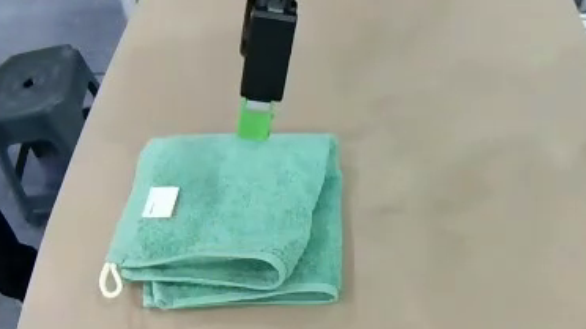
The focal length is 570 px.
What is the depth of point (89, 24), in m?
2.098
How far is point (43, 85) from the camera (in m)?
1.296
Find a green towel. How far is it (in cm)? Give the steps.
Pixel: (251, 233)
Edges: (118, 223), (340, 219)
Size in pixels = sqrt((340 - 118)^2 + (223 - 219)^2) = 222 px
Actual size ≈ 20.3 cm
Distance = focal length * actual size / size in pixels = 570 * 20.3 / 222 = 52.1 cm
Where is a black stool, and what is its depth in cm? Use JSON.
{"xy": [33, 109], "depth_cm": 124.9}
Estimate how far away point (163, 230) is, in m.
0.484
